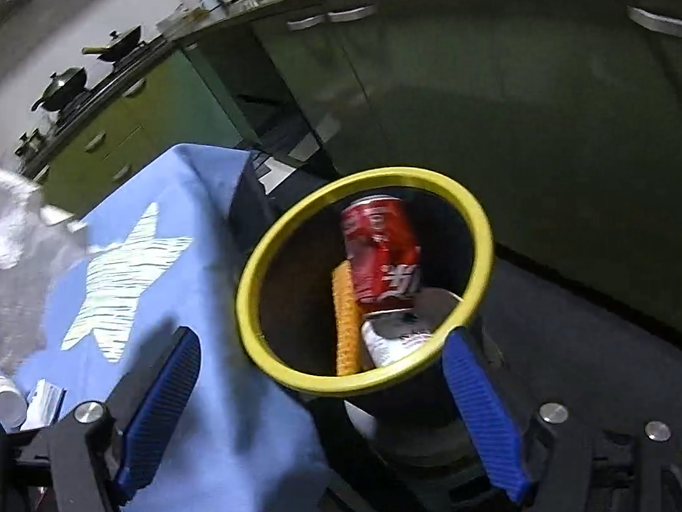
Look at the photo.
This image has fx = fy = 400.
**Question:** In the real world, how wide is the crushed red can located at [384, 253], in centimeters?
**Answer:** 7.0 cm

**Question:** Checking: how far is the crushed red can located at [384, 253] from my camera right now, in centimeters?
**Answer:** 36.0 cm

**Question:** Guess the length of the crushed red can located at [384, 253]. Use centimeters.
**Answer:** 10.9 cm

